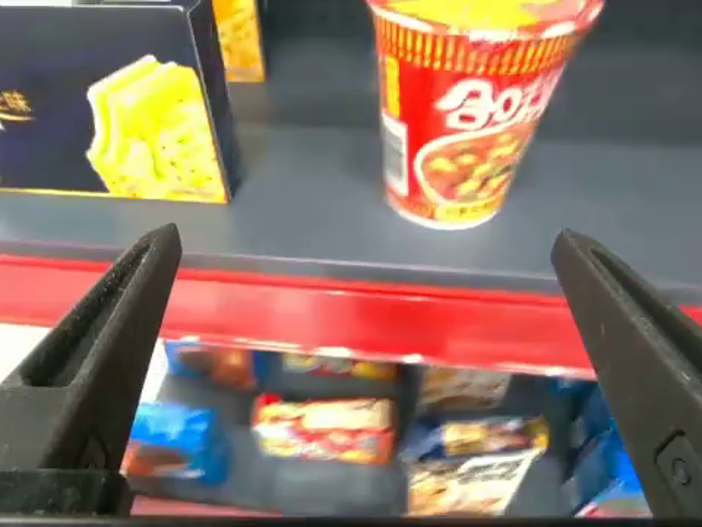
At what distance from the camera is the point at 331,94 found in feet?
1.123

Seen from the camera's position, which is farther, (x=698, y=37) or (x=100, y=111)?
(x=698, y=37)

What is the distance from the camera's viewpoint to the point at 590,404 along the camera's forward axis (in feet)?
1.840

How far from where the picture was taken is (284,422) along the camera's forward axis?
1.678 feet

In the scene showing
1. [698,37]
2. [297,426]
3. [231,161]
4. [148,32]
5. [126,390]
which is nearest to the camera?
[126,390]

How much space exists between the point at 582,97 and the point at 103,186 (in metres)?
0.316

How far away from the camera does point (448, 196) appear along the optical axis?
0.230m

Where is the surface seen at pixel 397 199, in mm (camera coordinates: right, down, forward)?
(24, -33, 249)

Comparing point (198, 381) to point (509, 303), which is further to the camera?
point (198, 381)

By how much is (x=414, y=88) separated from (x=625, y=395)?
5.54 inches

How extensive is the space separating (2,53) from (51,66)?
0.022 meters

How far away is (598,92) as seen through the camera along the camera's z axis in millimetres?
340

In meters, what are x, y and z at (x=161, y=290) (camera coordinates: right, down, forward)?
(-0.045, 0.006, 0.110)

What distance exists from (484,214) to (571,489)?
431mm

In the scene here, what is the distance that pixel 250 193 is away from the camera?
265 mm

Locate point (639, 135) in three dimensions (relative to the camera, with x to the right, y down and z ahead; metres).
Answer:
(0.180, -0.080, 0.304)

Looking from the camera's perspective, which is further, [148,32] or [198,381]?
[198,381]

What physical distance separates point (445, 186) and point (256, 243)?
0.095m

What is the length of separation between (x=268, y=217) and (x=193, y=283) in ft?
0.170

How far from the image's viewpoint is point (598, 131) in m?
0.306

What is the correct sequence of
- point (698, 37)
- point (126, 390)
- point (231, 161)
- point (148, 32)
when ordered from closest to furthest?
point (126, 390) < point (148, 32) < point (231, 161) < point (698, 37)

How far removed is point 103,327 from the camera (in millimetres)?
87

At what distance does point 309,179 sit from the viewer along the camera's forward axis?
0.274 meters
